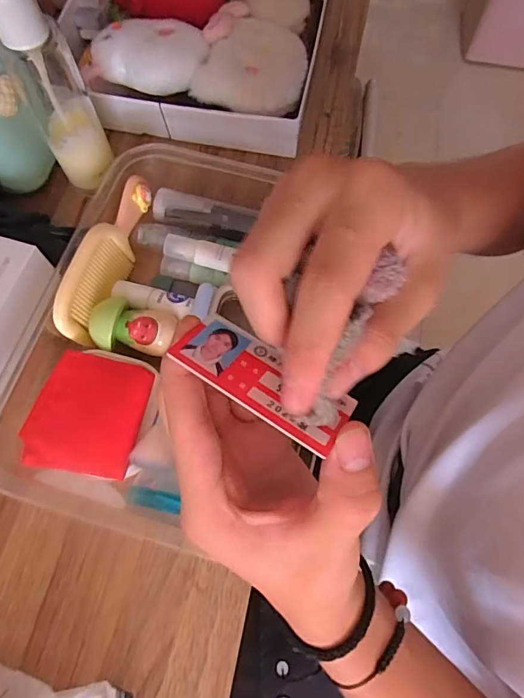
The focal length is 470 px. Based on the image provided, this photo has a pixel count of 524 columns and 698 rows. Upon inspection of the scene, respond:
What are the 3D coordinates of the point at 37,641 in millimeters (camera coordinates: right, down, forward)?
(-135, 174, 295)

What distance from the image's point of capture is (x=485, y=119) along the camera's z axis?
1.412 m

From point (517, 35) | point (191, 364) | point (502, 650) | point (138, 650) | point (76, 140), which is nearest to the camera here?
point (191, 364)

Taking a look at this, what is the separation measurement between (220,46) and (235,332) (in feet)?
0.985

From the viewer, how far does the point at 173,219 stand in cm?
36.9

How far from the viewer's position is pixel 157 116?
0.387 meters

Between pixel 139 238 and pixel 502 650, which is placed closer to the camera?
pixel 502 650

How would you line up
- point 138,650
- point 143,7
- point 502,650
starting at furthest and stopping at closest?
point 143,7 → point 138,650 → point 502,650

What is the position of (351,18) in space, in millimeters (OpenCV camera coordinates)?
(91, -339, 453)

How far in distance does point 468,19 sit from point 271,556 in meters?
1.771

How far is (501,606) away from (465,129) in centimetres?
151.2

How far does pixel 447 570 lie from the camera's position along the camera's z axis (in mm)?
324

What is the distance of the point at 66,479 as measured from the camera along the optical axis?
302 mm

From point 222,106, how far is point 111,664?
402 mm

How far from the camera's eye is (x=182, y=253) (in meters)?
0.343

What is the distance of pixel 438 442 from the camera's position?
341mm

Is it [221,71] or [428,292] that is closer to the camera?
[428,292]

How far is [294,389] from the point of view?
16.3 centimetres

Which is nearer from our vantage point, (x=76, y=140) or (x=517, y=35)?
(x=76, y=140)

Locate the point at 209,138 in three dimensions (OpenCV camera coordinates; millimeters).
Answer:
(-46, -188, 403)

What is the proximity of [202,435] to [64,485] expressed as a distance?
15.9cm

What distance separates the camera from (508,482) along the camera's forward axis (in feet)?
0.853

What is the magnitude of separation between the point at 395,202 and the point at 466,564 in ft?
0.805
